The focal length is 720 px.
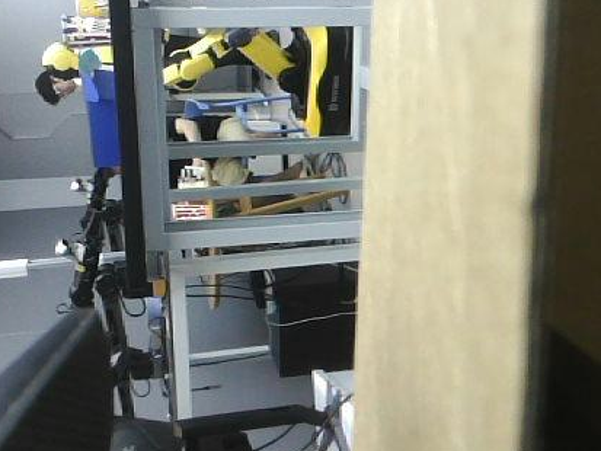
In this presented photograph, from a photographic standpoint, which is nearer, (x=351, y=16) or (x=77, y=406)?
(x=77, y=406)

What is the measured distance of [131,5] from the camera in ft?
5.530

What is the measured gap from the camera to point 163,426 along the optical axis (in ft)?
6.475

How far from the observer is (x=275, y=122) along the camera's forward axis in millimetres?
3503

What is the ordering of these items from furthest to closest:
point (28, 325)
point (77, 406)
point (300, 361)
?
point (28, 325)
point (300, 361)
point (77, 406)

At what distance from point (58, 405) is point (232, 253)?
6.627ft

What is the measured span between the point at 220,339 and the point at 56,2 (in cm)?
308.6

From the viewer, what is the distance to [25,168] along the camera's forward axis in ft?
17.229

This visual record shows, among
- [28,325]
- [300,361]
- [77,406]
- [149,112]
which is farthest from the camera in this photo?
[28,325]

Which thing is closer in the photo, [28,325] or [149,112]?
[149,112]

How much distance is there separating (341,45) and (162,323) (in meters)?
1.136

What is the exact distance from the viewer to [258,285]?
2528mm

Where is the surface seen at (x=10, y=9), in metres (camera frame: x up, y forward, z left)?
(1.520, 4.932, 2.035)

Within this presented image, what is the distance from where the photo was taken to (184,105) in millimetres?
3752

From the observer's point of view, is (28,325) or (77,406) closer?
(77,406)

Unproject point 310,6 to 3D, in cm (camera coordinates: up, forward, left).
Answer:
(55.7, 179.0, -2.6)

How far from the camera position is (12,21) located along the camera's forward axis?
4.956 meters

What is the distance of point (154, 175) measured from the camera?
1817 mm

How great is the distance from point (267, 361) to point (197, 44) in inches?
56.79

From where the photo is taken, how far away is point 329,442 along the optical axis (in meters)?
2.069

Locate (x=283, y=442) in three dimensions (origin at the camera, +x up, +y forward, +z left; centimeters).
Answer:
(-70.3, 241.0, 5.8)

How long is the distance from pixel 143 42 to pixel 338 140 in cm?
111.1

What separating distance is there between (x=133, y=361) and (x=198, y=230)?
632 mm
